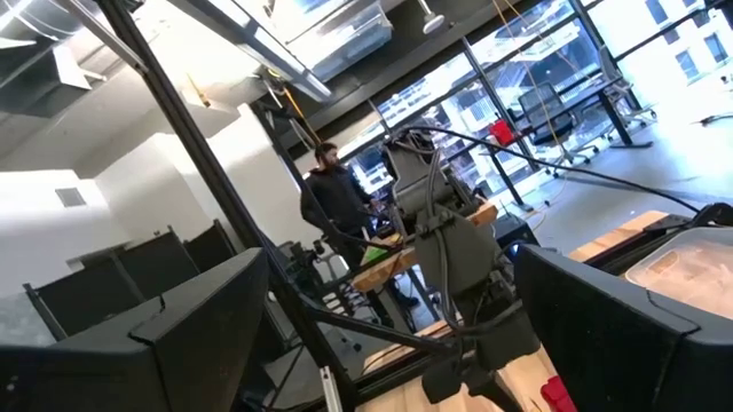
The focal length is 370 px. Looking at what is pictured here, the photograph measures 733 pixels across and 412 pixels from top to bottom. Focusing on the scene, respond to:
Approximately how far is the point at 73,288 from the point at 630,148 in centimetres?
552.8

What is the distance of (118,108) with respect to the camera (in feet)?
10.936

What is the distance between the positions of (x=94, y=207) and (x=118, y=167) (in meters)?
0.494

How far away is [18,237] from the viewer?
9.999 ft

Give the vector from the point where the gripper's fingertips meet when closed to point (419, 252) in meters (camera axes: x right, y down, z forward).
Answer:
(0.036, 0.023, 0.207)

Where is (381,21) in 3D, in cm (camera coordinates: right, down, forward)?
(18.6, -200.7, 409.1)

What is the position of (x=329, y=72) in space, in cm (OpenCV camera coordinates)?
(-42.6, -155.9, 444.3)

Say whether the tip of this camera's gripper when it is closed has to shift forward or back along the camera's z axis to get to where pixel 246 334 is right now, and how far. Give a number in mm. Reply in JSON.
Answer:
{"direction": "back", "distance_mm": 18}

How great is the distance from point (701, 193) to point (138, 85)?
14.743 feet

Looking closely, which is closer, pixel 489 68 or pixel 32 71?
pixel 32 71

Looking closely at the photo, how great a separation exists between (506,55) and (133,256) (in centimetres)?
440.8

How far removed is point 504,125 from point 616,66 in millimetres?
1382

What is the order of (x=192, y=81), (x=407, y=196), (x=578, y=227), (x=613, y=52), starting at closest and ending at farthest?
(x=407, y=196) < (x=578, y=227) < (x=192, y=81) < (x=613, y=52)

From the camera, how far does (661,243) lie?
68.4 centimetres

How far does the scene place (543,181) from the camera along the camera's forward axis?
4.206 meters

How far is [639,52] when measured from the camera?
4.113 m

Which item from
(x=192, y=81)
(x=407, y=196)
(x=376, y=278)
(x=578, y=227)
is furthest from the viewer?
(x=192, y=81)

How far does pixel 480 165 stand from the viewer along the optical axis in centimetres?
397.9

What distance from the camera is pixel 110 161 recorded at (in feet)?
11.900

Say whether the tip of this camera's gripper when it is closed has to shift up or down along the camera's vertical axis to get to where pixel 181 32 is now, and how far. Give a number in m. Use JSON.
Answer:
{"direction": "up", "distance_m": 1.354}

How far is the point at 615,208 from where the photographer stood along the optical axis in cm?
300.0

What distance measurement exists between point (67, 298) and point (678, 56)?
239.19 inches

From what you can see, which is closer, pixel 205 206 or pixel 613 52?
pixel 205 206

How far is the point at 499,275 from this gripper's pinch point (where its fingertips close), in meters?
0.229

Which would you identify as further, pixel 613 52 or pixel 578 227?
pixel 613 52

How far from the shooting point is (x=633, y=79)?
4.172m

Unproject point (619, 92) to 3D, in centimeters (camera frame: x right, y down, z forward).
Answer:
(291.1, -127.7, 423.7)
